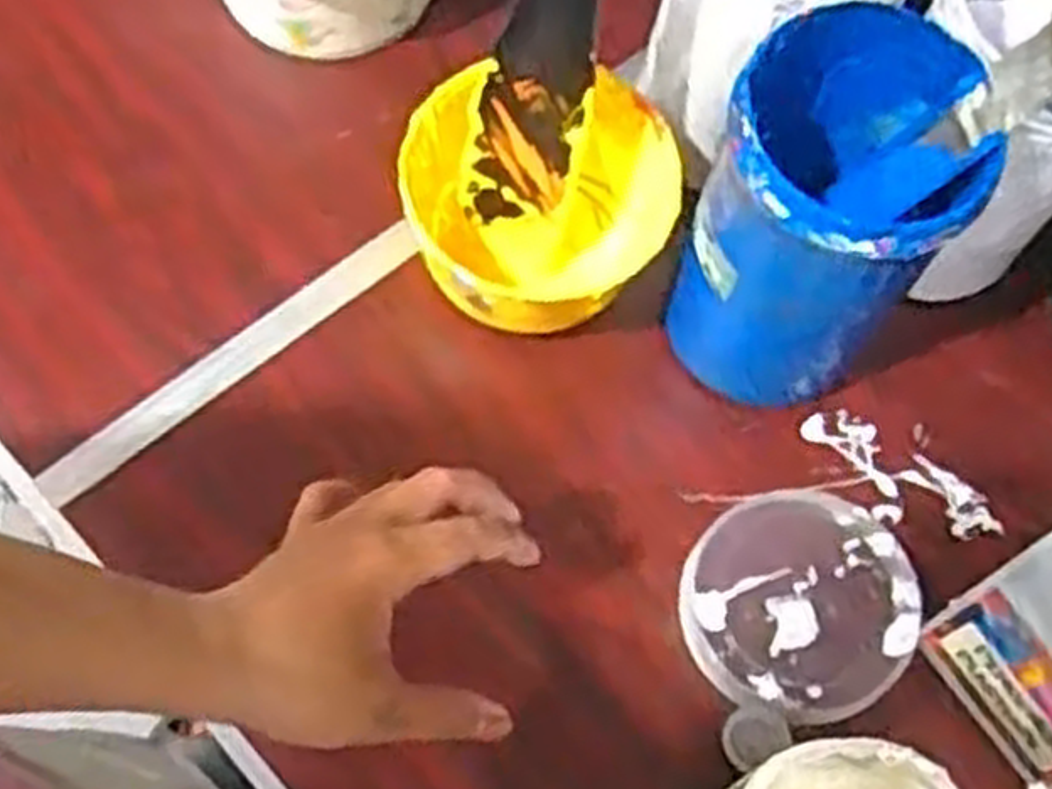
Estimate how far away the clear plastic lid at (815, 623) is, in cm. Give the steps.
Edge pixels: (677, 609), (923, 609)
Real size ≈ 10.2 cm
Size in the image = 923 − 677 = 246 px
Focal length ≈ 1330 px
Distance from the camera = focal length × real size ÷ size in the image = 1330 × 10.2 ÷ 246 = 55.1 cm
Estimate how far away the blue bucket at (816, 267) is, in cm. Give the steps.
Edge pixels: (952, 36), (677, 360)
Real size ≈ 17.1 cm
Size in the image = √((952 − 677)² + (360 − 36)²) = 425 px
Distance from the camera = focal length × real size ÷ size in the image = 1330 × 17.1 ÷ 425 = 53.5 cm
